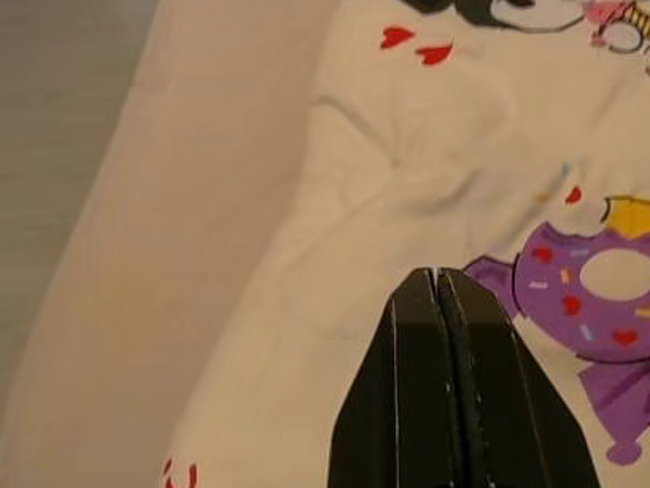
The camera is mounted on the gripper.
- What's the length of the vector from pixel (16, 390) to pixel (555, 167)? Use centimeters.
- about 41.6 centimeters
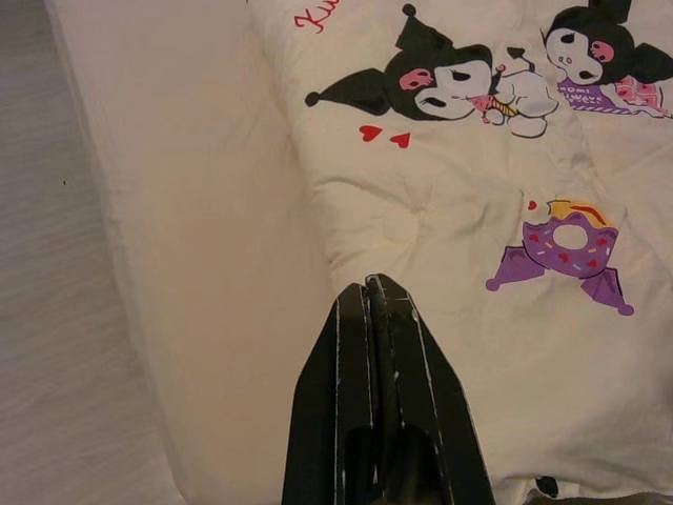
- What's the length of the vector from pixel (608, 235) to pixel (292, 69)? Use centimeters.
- about 39.9 centimeters
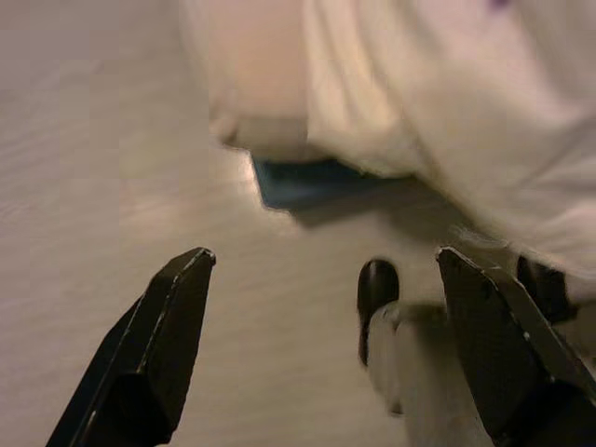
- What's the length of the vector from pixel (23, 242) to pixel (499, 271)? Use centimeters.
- about 100.5 centimeters
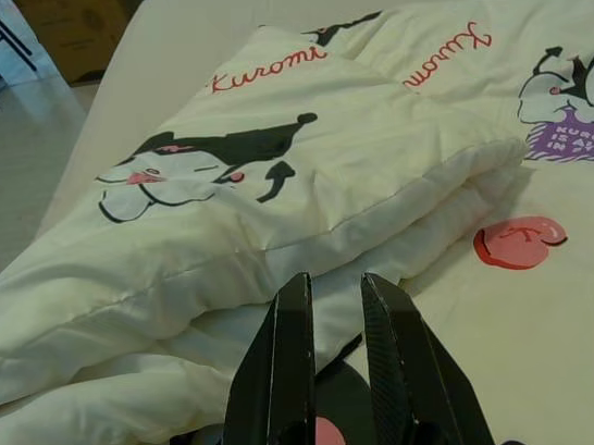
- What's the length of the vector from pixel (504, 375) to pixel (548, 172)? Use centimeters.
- about 21.1 centimeters
